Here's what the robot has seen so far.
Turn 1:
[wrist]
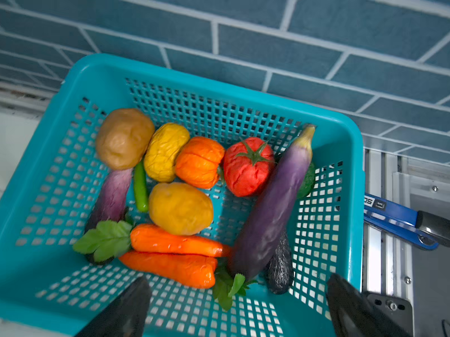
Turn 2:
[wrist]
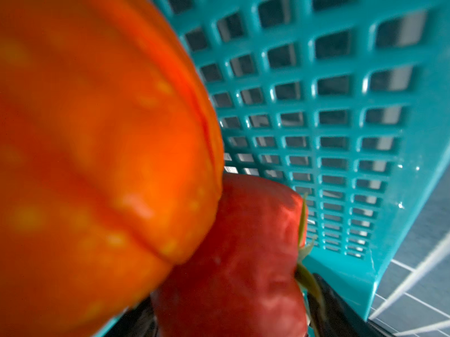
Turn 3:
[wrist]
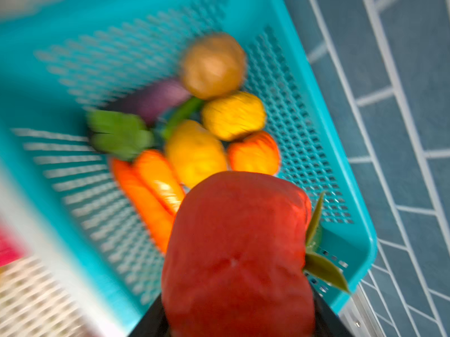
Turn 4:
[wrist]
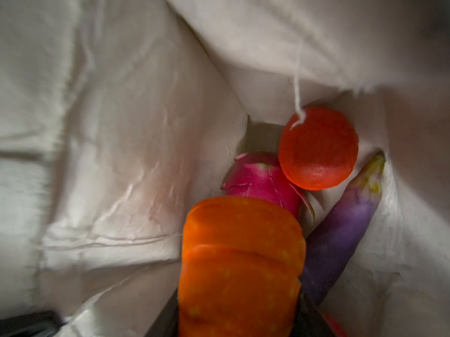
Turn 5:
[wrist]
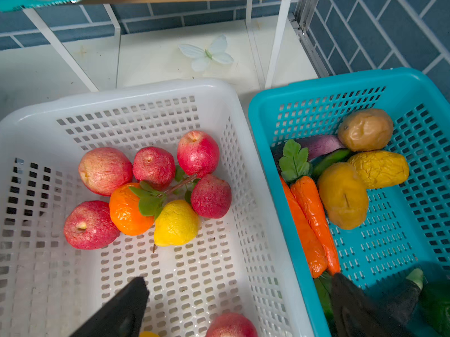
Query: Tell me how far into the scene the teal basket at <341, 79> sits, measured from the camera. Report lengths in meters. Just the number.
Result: 0.248
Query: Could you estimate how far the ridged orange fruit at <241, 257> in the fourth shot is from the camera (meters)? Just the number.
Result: 0.069
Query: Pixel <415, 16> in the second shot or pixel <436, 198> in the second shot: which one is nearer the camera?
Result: pixel <415, 16> in the second shot
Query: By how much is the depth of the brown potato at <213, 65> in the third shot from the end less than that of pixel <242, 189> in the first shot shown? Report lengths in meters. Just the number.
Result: 0.043
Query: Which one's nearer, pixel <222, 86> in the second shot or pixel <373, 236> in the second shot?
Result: pixel <222, 86> in the second shot
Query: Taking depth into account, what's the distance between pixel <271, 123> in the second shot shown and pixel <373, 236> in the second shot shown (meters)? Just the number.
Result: 0.084
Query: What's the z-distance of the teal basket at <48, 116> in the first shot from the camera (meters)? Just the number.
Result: 0.220
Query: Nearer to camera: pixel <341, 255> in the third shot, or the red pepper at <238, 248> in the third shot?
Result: red pepper at <238, 248> in the third shot
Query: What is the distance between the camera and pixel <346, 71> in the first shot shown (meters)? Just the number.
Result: 0.192
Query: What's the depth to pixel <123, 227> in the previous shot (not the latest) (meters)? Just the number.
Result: 0.095
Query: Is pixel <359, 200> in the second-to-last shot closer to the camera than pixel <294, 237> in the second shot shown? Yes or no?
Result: no
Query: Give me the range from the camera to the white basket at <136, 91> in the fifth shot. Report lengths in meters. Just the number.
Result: 0.238
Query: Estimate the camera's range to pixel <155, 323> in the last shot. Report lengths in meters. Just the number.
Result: 0.232
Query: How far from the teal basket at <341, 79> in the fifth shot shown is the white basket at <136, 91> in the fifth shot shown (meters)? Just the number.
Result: 0.262
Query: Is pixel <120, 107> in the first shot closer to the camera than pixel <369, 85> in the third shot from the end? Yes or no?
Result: no
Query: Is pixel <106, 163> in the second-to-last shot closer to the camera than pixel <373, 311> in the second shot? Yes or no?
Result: yes
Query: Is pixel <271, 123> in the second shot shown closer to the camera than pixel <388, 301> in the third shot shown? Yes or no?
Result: yes
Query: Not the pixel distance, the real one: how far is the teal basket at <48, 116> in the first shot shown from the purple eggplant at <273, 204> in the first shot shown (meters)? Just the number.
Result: 0.264
